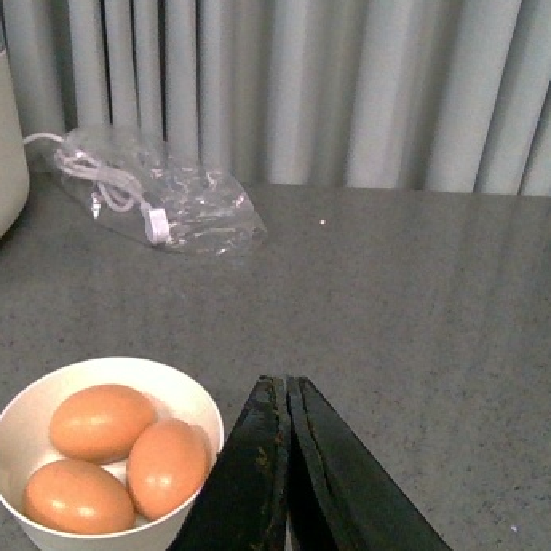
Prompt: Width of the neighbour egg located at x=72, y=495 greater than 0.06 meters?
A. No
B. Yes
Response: A

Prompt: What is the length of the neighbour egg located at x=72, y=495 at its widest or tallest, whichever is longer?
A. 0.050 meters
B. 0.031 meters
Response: A

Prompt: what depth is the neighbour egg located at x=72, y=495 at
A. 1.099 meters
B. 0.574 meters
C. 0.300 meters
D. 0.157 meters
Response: C

